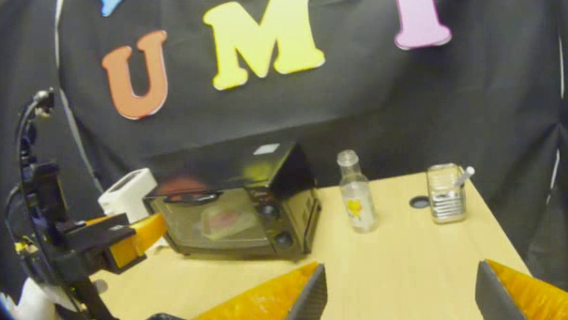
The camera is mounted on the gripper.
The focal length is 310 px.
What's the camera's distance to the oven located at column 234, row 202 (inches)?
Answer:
approximately 23.1 in
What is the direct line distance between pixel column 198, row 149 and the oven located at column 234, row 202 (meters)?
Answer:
approximately 0.453 m
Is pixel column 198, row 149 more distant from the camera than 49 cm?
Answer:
yes
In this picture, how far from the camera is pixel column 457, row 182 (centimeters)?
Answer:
approximately 50.0 cm
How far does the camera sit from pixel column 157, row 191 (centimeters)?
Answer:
approximately 68.7 cm
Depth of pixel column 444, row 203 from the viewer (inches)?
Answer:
approximately 21.1 in
